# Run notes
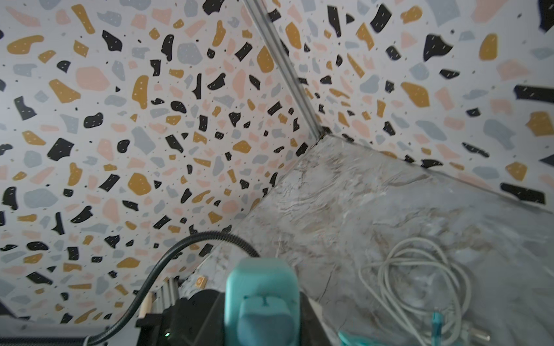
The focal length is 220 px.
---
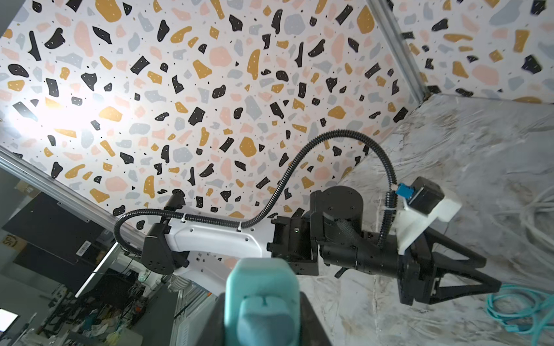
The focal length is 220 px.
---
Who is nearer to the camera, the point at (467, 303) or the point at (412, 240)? the point at (412, 240)
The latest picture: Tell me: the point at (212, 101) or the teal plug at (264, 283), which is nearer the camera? the teal plug at (264, 283)
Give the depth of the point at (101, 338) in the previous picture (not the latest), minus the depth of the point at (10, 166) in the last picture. -312 millimeters
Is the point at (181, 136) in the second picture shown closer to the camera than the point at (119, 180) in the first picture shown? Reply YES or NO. NO
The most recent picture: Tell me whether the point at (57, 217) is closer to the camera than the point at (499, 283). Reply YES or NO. NO
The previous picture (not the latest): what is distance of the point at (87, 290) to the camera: 620 millimeters
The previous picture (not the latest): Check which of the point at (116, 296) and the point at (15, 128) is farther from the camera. the point at (116, 296)
